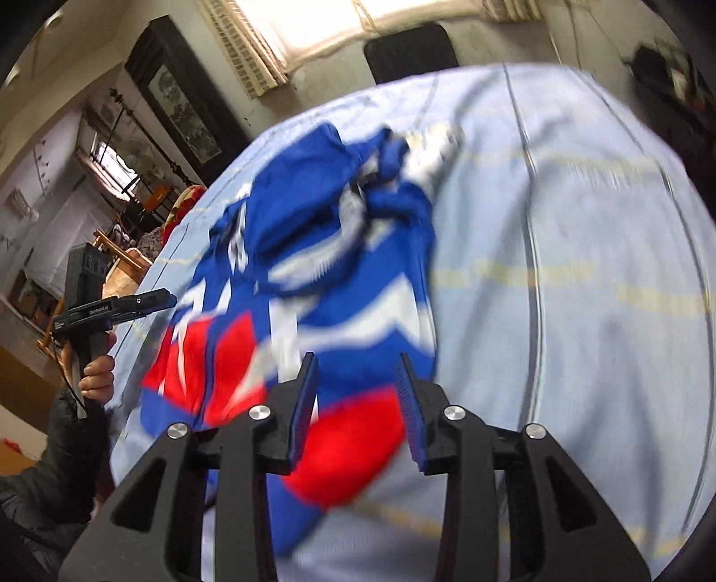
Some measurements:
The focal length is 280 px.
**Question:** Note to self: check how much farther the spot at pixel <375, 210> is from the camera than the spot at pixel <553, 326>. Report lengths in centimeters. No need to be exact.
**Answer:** 11

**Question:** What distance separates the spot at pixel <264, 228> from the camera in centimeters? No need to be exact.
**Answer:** 28

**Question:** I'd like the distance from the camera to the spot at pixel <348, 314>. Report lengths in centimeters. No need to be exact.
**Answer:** 21

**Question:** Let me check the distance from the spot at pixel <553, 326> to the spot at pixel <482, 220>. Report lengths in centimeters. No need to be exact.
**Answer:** 11

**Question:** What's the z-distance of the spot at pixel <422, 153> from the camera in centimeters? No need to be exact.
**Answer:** 26

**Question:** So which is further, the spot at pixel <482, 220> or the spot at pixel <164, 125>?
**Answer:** spot at pixel <164, 125>

